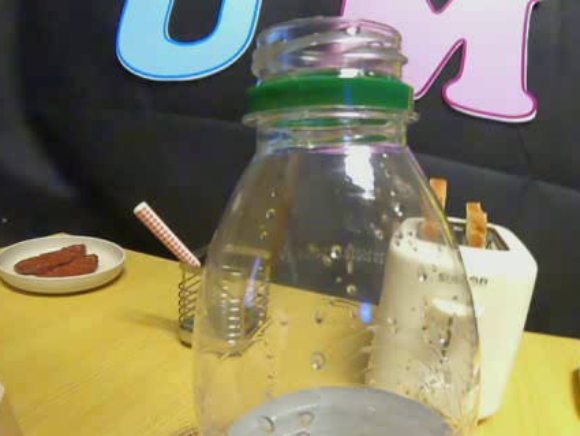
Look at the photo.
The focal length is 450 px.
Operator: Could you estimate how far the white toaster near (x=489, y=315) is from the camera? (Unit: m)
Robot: 0.306 meters
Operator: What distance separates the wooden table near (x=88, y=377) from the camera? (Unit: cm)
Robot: 35.6 centimeters
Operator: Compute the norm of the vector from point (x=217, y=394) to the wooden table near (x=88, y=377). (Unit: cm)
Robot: 34.5 centimeters
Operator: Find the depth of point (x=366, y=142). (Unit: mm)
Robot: 83 millimeters
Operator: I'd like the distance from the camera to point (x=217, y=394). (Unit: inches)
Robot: 3.3 inches
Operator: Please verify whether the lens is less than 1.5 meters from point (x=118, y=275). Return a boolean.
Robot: true
